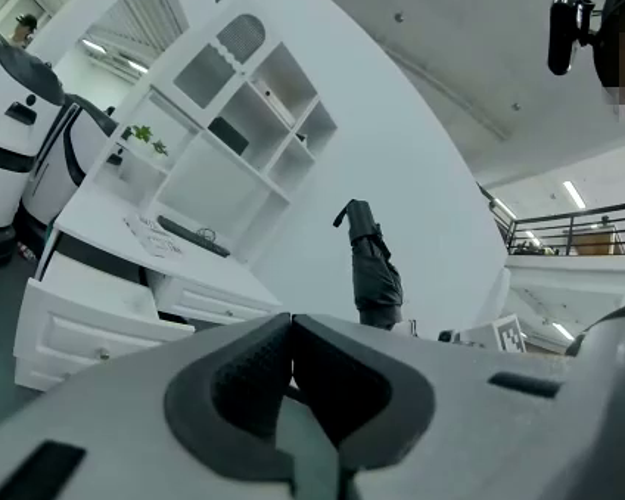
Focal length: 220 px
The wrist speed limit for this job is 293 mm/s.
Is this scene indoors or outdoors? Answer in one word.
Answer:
Indoors
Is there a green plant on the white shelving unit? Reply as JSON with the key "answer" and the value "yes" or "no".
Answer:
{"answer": "yes"}
Tell me the distance between the camera and the spot at (279, 221). Use inches.
Answer:
52.5
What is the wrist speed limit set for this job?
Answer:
293 mm/s
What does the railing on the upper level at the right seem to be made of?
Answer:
The railing seems to be made of dark metal.
